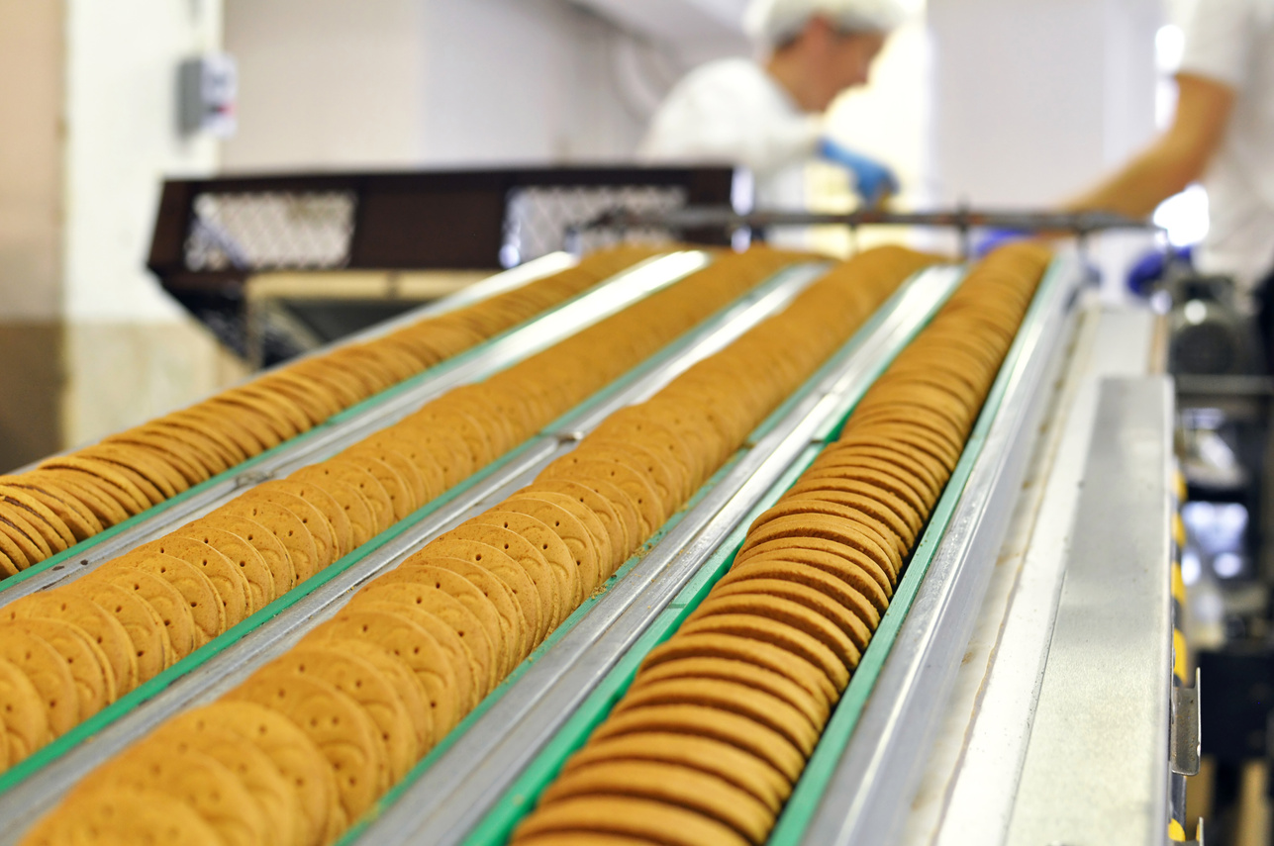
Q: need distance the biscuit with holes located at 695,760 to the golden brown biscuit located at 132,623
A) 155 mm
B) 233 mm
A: B) 233 mm
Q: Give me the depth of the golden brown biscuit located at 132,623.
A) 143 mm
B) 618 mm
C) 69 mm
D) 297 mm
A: B) 618 mm
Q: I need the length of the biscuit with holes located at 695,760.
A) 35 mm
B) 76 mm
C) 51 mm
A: B) 76 mm
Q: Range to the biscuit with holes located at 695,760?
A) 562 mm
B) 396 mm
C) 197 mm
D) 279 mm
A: A) 562 mm
